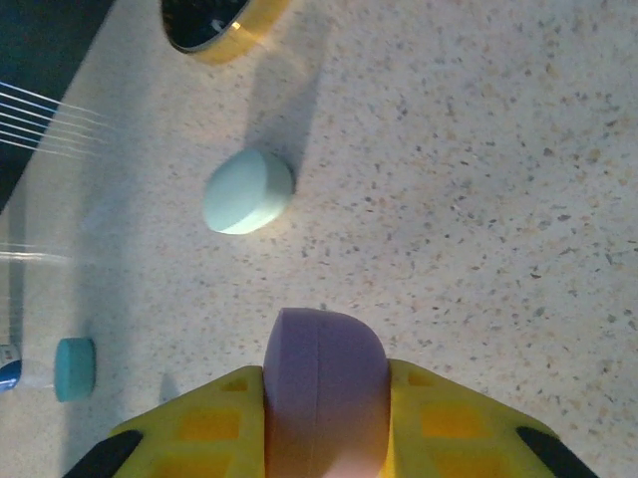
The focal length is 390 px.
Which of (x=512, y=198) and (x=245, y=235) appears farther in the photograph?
(x=245, y=235)

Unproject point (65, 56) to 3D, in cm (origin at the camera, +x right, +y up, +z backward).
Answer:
(-31.2, 22.9, -47.3)

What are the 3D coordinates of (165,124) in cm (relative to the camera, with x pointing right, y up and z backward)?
(-13.0, 10.0, -32.7)

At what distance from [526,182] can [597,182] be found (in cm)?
2.2

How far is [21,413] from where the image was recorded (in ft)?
1.713

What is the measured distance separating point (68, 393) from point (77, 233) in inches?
7.01

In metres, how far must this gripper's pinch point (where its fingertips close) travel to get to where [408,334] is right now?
0.084

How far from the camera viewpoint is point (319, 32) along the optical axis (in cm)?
21.9

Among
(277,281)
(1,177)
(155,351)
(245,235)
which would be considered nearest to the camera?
(277,281)

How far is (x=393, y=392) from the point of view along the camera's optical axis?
0.248 ft

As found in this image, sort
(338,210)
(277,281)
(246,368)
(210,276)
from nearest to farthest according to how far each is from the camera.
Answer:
(246,368), (338,210), (277,281), (210,276)

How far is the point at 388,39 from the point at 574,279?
0.136 meters

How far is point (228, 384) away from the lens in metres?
0.080

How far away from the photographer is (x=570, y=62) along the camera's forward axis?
5.41 inches

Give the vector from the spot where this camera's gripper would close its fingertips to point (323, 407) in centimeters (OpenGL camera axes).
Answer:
(-0.1, 0.4, 2.1)

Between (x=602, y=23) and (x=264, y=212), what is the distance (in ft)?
0.528

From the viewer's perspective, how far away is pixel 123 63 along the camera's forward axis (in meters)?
0.399

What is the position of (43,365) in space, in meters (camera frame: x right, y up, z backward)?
(-0.345, -0.153, -0.481)

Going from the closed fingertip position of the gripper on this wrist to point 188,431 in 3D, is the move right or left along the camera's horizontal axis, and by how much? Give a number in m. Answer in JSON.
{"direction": "left", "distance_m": 0.023}

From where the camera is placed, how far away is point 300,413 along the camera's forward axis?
0.070 metres

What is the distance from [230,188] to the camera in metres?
0.218

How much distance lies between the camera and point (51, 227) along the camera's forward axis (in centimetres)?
50.7

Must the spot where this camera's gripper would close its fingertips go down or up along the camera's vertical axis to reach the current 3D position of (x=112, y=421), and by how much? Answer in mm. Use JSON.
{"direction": "down", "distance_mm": 126}

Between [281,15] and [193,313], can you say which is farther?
[193,313]

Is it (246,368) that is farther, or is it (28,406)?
(28,406)

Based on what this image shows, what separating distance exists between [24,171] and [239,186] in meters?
0.600

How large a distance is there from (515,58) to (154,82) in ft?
1.018
